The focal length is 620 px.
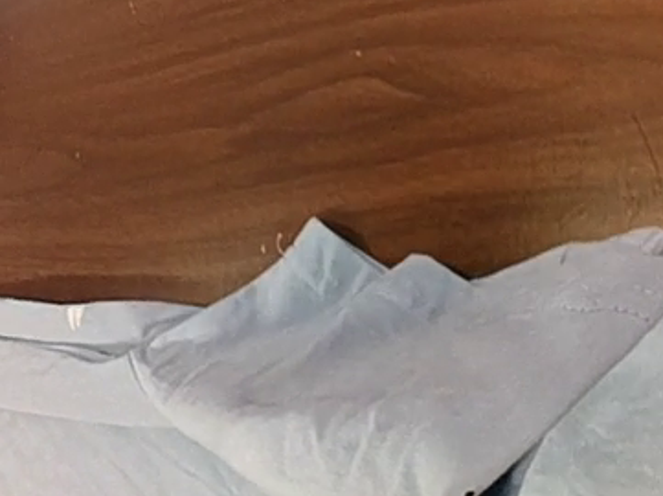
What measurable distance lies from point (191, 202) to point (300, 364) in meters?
0.10

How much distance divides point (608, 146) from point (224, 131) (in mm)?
171

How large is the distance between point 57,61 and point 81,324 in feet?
0.57

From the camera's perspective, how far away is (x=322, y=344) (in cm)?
23.2

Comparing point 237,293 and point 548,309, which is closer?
point 548,309

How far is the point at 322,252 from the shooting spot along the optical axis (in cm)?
24.5

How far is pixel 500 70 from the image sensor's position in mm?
223

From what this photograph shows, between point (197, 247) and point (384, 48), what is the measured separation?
122 millimetres

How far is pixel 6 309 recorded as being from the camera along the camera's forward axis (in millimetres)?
339

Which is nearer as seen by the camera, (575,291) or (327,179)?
(575,291)

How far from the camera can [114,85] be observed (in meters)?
0.34

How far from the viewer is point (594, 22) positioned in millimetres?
208

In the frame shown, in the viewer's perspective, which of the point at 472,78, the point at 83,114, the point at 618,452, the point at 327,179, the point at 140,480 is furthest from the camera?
the point at 83,114

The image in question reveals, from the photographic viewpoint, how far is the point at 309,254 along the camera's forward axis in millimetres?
247

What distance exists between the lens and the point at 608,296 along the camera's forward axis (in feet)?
0.61

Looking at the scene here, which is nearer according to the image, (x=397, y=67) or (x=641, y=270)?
(x=641, y=270)

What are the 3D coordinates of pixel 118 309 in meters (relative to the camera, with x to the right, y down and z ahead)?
(-0.107, 0.031, 0.302)

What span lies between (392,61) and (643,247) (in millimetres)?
125

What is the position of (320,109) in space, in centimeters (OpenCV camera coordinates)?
(-0.5, -5.8, 26.1)

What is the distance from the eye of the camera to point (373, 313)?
0.744 ft

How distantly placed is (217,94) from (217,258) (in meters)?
0.08

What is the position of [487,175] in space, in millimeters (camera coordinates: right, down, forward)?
(57, -26, 221)

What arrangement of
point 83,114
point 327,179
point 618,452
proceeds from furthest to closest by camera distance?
point 83,114 > point 327,179 > point 618,452
